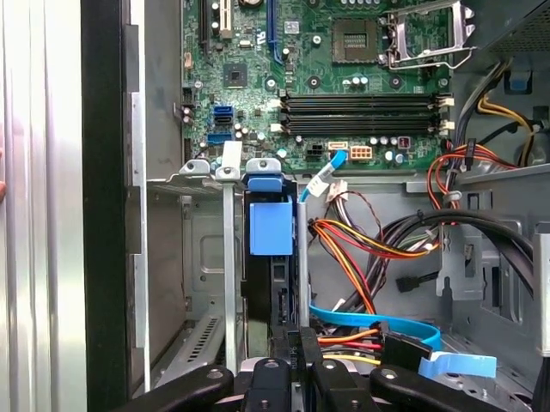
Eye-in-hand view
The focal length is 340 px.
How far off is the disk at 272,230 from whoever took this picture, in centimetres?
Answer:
17.0 cm.
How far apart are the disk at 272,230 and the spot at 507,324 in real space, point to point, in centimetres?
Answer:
19.6 cm.
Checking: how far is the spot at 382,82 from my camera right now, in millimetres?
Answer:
312 mm.
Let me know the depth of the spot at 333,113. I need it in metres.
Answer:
0.309 m.
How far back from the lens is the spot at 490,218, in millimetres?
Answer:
235 mm.
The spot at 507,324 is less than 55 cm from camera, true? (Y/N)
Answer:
Y.
